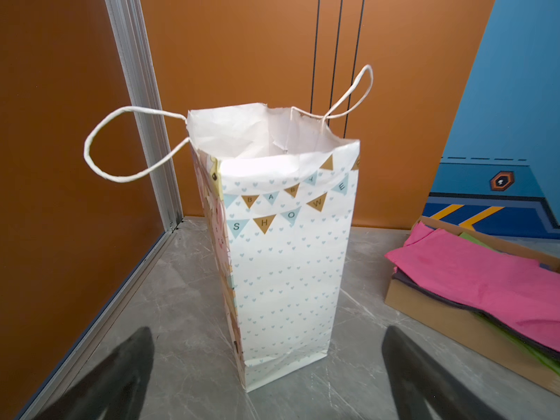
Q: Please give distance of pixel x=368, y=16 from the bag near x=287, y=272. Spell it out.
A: Forty-three centimetres
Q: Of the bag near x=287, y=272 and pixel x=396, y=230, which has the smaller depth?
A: The bag near x=287, y=272
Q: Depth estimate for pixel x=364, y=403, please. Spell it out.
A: Twenty-eight centimetres
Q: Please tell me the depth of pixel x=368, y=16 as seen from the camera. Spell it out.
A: Forty centimetres
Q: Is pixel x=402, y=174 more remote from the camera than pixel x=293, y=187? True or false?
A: True
